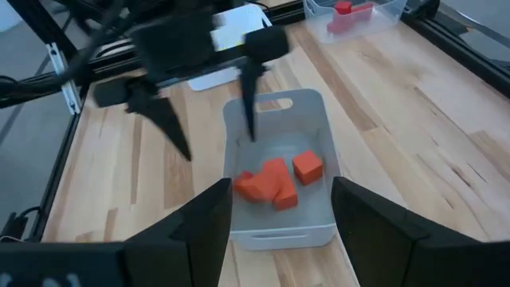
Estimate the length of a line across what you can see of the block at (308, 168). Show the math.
True span ≈ 4.0 cm
Edges: (301, 153), (315, 180)
Apparent span = √((315 − 301)² + (180 − 153)²) = 30 px
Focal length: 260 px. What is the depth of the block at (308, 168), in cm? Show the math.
Depth = focal length × true span / apparent span = 260 × 4.0 / 30 = 34.7 cm
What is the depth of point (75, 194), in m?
0.41
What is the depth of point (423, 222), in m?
0.07
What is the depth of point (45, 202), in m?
0.41
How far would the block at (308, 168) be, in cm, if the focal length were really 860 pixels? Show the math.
Depth = focal length × true span / apparent span = 860 × 4.0 / 30 = 114.7 cm
